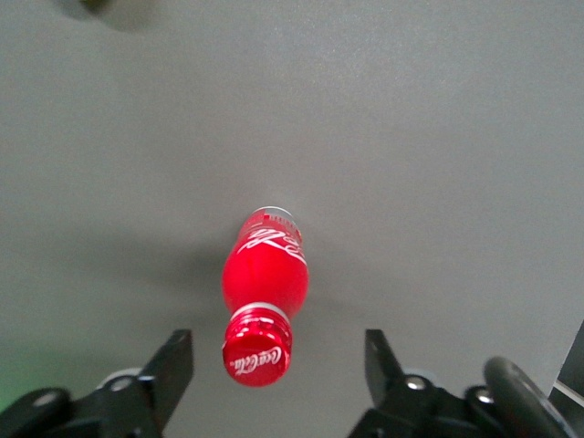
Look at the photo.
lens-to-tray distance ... No tray in view
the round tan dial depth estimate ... Not in frame
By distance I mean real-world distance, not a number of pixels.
line length the point at column 185, row 333 to the point at column 352, row 121 ... 9 inches
lens-to-coke bottle distance ... 6 inches
the point at column 300, row 41 range from camera ... 11 inches
